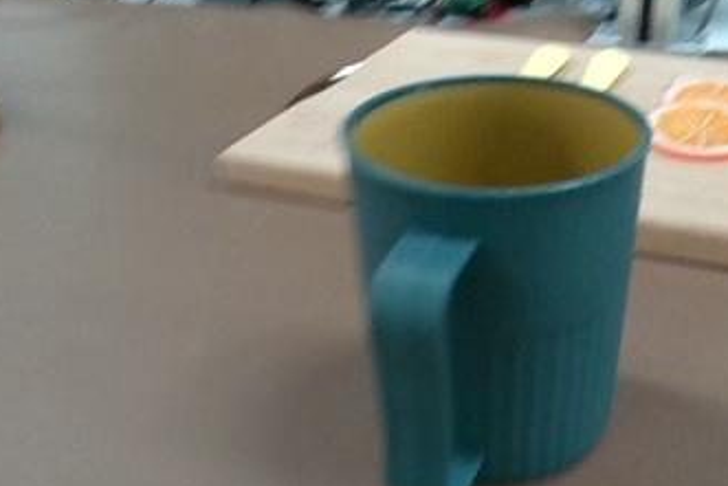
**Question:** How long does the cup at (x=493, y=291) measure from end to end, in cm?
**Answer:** 12.1 cm

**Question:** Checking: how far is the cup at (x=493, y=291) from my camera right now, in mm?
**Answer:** 209 mm

